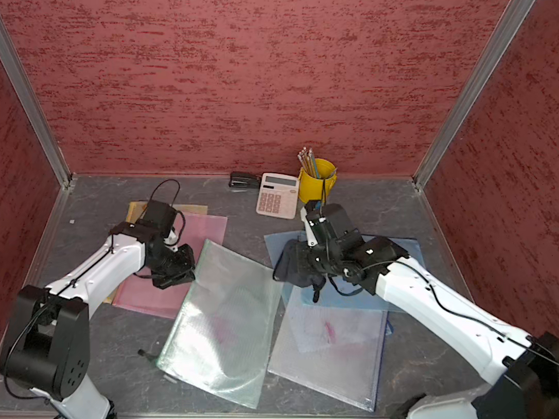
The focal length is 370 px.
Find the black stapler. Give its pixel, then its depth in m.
(239, 181), 1.204 m
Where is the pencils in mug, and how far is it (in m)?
(307, 158), 1.056 m
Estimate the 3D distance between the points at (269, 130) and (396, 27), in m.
0.408
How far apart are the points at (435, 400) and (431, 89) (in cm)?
79.2
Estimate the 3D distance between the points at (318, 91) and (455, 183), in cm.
50.4
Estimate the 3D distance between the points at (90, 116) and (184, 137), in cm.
27.7
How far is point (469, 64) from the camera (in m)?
0.966
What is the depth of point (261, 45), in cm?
91.2
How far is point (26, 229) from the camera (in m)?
1.047
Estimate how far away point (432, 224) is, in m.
1.172
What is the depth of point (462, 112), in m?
1.048
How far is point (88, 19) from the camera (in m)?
0.870
